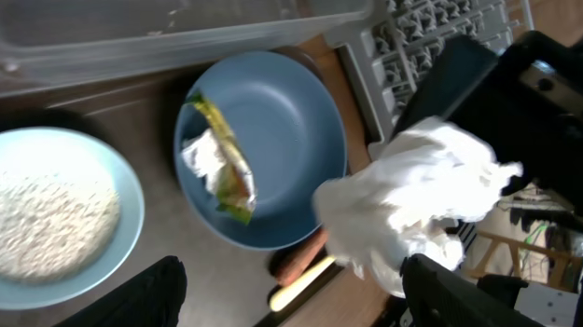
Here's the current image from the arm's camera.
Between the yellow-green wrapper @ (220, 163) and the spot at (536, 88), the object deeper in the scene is the yellow-green wrapper @ (220, 163).
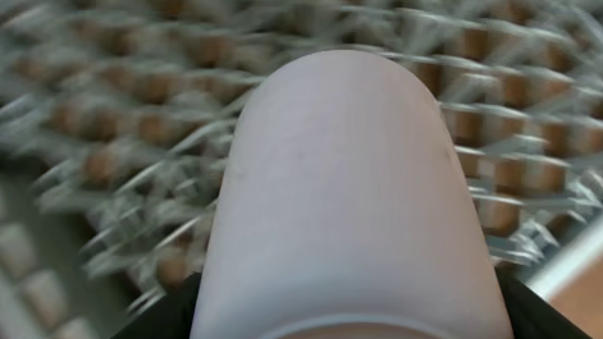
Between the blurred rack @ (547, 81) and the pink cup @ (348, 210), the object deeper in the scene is the blurred rack.
